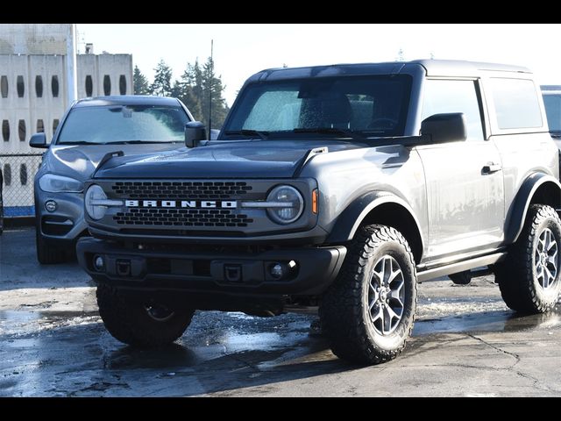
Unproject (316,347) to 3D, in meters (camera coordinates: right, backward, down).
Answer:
(0.24, -7.21, 0.92)

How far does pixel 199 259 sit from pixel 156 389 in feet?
2.56

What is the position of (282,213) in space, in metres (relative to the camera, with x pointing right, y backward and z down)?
(0.01, -6.06, 0.02)

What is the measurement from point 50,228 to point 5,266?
0.94m

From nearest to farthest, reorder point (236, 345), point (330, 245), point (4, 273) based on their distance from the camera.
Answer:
point (330, 245) → point (236, 345) → point (4, 273)

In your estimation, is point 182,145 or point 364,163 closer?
point 364,163

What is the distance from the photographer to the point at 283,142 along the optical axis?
23.3ft

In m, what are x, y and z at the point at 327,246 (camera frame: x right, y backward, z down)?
(0.27, -6.20, 0.20)

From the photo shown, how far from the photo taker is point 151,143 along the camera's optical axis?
12.2m

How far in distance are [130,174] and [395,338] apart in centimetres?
191

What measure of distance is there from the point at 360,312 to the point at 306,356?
2.65ft

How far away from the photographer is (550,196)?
341 inches

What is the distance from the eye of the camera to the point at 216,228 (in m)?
6.20

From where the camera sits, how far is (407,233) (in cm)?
698

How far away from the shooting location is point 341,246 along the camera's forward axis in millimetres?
6203

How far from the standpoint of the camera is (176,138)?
12500 millimetres

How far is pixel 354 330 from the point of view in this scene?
622cm

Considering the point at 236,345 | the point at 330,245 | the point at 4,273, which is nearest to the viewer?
the point at 330,245

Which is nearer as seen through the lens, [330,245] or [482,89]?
[330,245]

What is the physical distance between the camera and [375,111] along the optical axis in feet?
24.0

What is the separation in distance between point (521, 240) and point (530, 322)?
0.61 meters

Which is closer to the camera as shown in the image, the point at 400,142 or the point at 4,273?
the point at 400,142

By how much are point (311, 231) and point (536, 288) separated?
280 centimetres
